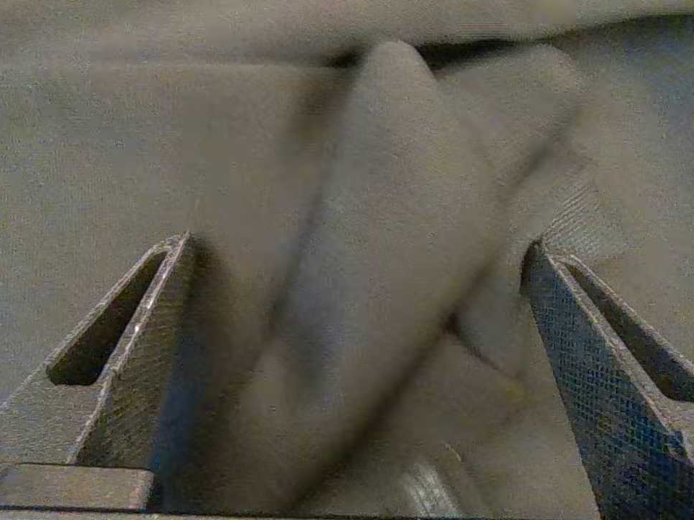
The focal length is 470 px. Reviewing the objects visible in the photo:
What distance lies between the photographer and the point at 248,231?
10.4cm

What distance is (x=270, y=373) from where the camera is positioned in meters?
0.10

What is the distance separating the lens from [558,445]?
10.1 cm

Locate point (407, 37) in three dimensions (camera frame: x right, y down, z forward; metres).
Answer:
(0.019, -0.070, 0.151)

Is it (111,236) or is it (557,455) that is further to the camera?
(111,236)

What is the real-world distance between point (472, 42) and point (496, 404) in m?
0.11

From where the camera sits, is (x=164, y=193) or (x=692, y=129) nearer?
(x=164, y=193)

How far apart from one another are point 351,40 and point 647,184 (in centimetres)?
10.5

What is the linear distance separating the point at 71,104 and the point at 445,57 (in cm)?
11.3

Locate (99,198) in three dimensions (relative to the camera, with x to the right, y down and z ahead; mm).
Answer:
(-72, -18, 135)

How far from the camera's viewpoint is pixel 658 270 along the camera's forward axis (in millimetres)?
149

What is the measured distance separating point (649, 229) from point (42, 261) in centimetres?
18.1

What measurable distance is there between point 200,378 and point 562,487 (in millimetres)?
78

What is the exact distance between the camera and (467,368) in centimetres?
10.4

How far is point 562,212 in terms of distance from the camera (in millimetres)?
114

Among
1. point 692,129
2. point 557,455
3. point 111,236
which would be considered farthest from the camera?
point 692,129

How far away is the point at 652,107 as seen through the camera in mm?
166

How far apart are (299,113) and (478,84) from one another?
53 millimetres

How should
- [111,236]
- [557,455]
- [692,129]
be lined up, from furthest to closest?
[692,129] → [111,236] → [557,455]

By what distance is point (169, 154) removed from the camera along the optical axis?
0.355 ft

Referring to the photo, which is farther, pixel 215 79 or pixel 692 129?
pixel 692 129

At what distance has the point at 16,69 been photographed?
0.14 m

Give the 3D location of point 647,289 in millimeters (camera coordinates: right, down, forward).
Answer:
(88, 9, 144)
